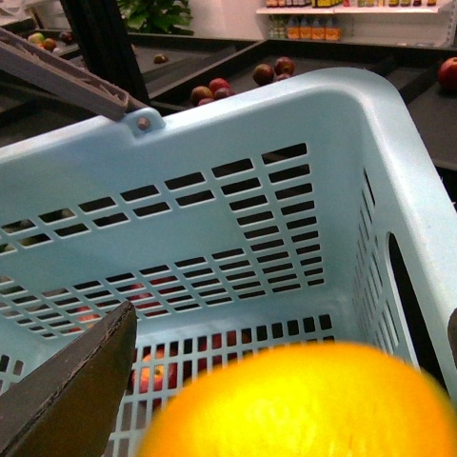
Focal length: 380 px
Operator: How big is the sideways gap from the hand to the basket near (x=243, y=106), and which way?
Robot: Just about 18 mm left.
Operator: Tell me the distance from the camera to the basket near (x=243, y=106).
Robot: Around 201 mm.
Operator: Figure out if the end effector must move up or down in its own image frame to point at the basket near (x=243, y=106).
Robot: Shift up, then it points at the basket near (x=243, y=106).
